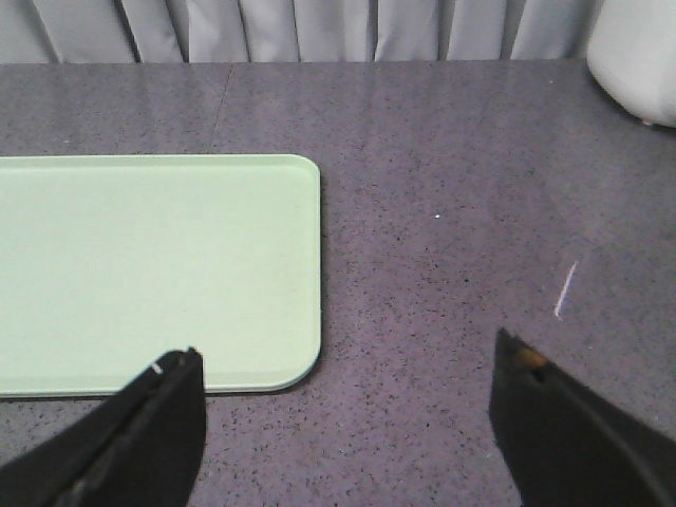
Q1. To center the gripper on the light green tray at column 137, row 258, go left or right?
A1. left

Q2. How far forward, along the gripper's axis, is the light green tray from the tips of the jaws? (in millimetres)
A2. 299 millimetres

